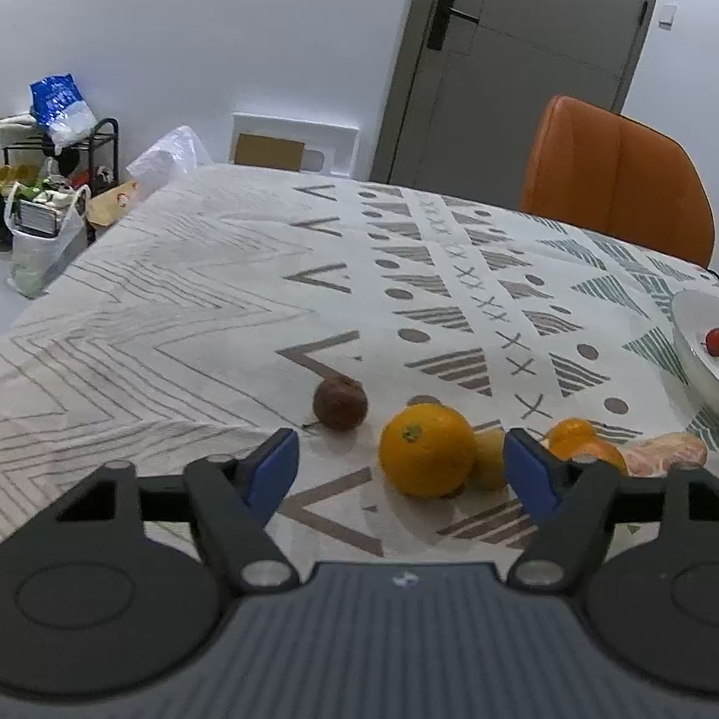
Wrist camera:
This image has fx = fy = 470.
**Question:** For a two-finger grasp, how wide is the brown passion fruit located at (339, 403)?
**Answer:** I'd estimate 0.024 m.

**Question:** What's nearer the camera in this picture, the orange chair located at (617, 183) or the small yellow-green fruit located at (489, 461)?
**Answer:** The small yellow-green fruit is nearer the lens.

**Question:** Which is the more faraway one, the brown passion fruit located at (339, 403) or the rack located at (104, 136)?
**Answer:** The rack is deeper.

